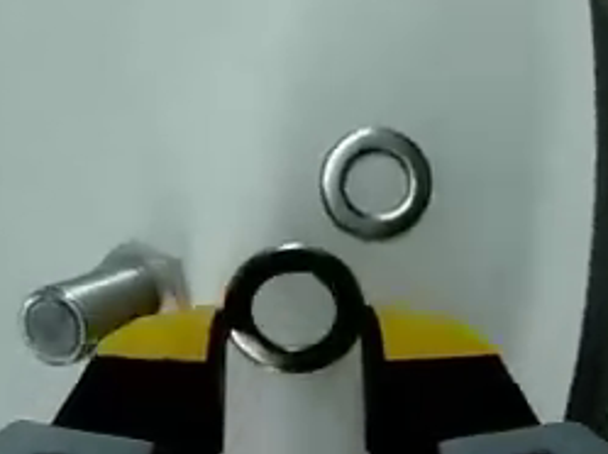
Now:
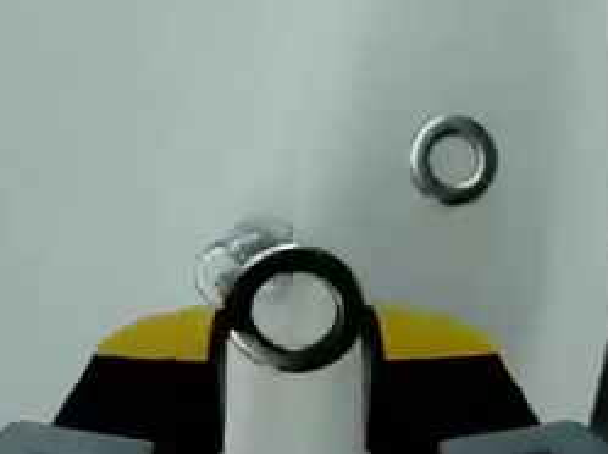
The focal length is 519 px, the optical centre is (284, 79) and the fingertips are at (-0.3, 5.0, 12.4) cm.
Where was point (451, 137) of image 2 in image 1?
[374, 156]
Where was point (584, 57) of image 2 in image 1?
[544, 58]
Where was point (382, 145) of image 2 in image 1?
[295, 163]
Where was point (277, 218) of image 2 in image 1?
[155, 249]
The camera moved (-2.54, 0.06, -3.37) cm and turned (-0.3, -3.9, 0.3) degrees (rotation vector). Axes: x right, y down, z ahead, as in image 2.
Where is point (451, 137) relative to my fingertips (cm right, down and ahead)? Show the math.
In image 1: (374, 156)
Lens distortion: too large to triangulate
Estimated depth ≈ 20.6 cm
Right of the camera ≈ 6.9 cm
Down from the camera ≈ 2.4 cm
Offset = (right, down, depth) − fingertips = (6.9, 2.4, 20.6) − (-0.3, 5.0, 12.4) = (7.2, -2.6, 8.2) cm
Between the fingers? no
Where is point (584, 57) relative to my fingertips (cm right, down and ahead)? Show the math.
In image 1: (544, 58)
Lens distortion: too large to triangulate
Estimated depth ≈ 20.6 cm
Right of the camera ≈ 13.6 cm
Down from the camera ≈ -1.0 cm
Offset = (right, down, depth) − fingertips = (13.6, -1.0, 20.6) − (-0.3, 5.0, 12.4) = (13.9, -6.0, 8.2) cm
Between the fingers? no
